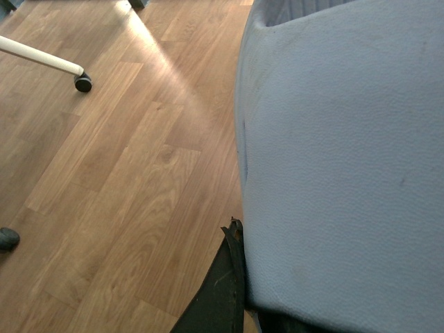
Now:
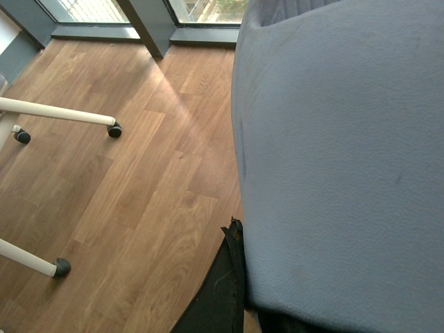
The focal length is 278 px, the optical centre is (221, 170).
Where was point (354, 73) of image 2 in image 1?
moved
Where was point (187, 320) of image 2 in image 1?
on the gripper
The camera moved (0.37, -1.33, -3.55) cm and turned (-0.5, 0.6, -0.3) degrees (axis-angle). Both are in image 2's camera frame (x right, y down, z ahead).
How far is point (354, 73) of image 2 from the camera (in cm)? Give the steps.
Match in image 1: it moved, so can't triangulate
Estimated depth: about 6.5 cm
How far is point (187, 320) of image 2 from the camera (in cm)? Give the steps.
Match in image 1: it moves with the camera, so can't triangulate
Estimated depth: about 6.0 cm
